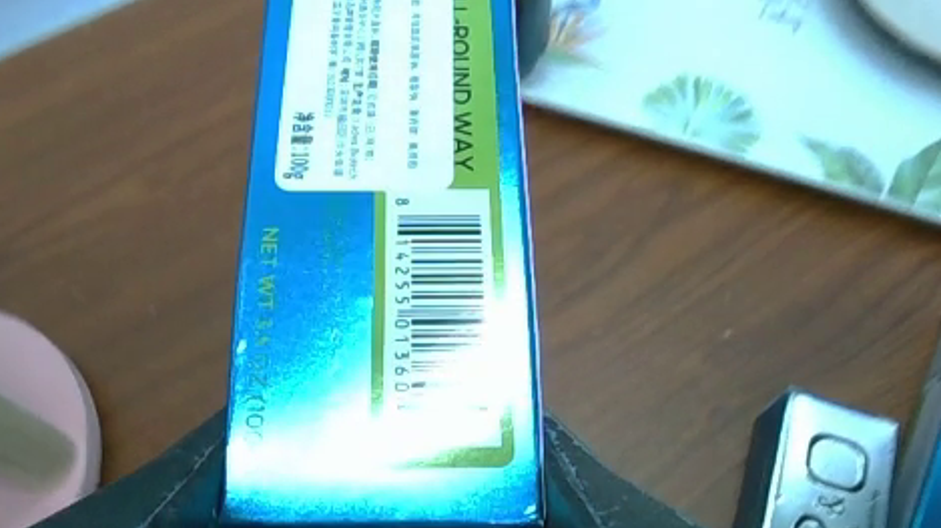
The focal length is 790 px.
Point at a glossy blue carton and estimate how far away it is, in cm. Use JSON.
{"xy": [386, 376], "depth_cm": 12.1}
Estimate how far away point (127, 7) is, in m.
0.542
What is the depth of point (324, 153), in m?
0.136
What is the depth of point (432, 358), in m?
0.123
